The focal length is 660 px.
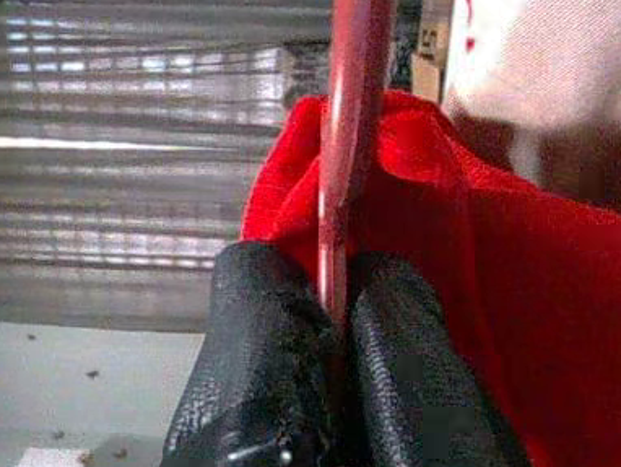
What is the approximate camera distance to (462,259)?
0.11 metres

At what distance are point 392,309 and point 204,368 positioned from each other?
2.2cm

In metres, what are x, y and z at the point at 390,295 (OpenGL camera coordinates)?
(0.009, -0.007, -0.077)

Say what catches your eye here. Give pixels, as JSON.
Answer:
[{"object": "thin red hanger", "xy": [363, 30]}]

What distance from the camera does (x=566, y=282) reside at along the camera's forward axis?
10.9cm

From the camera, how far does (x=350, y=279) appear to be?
0.08 m

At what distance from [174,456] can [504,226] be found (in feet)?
0.24

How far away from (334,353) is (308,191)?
2.4cm

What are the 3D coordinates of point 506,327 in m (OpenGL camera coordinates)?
(0.031, -0.015, -0.107)

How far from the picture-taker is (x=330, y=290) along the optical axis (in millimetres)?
81

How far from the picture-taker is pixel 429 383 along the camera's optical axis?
0.07 metres

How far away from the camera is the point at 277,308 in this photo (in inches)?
2.84

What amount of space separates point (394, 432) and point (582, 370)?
5.1 centimetres

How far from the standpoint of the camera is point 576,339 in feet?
0.34

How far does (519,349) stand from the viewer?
0.344 ft
